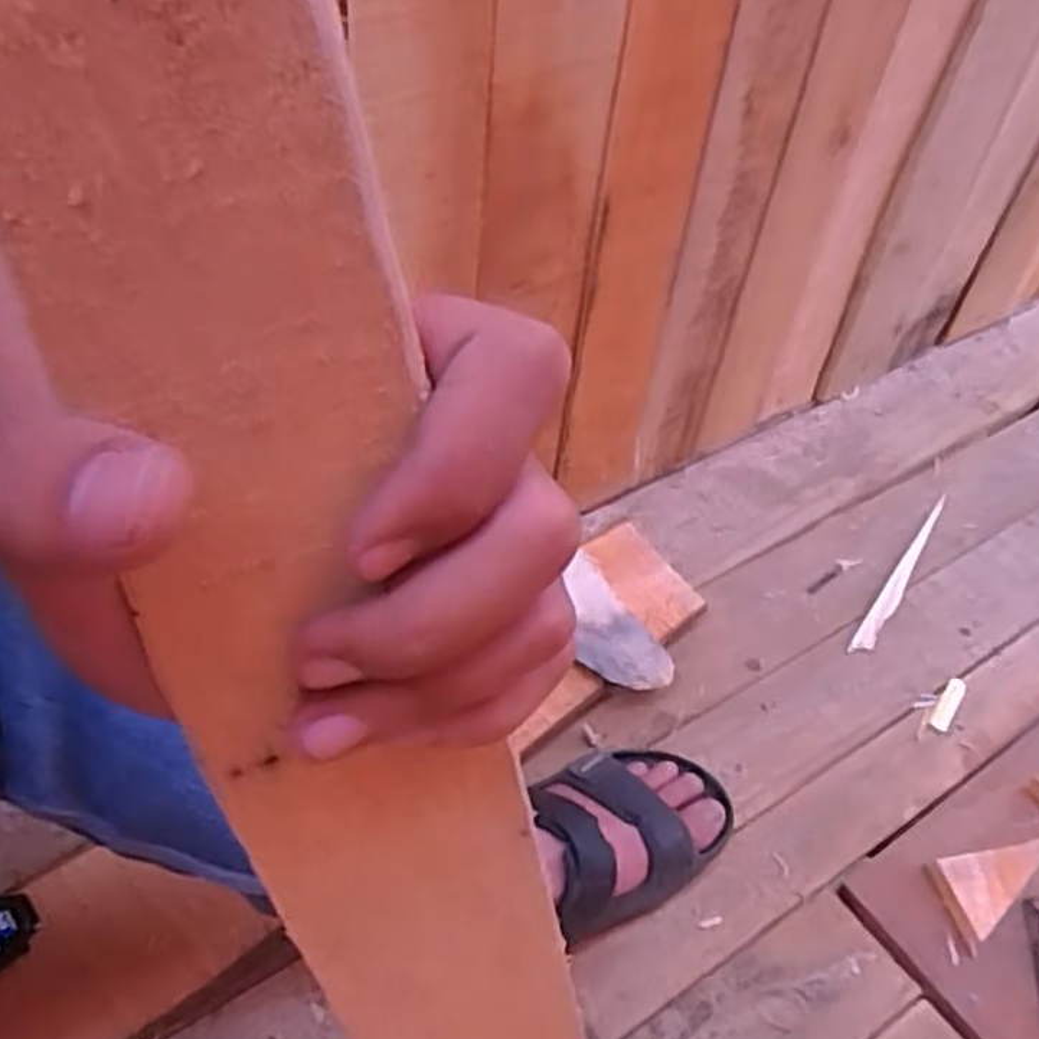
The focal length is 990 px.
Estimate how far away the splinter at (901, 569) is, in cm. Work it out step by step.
Edge pixels: (946, 499), (850, 653)
True span ~ 16.1 cm
Apparent span = sqrt((946 - 850)**2 + (653 - 499)**2) = 181 px
Depth = focal length * true span / apparent span = 990 * 16.1 / 181 = 88.1 cm
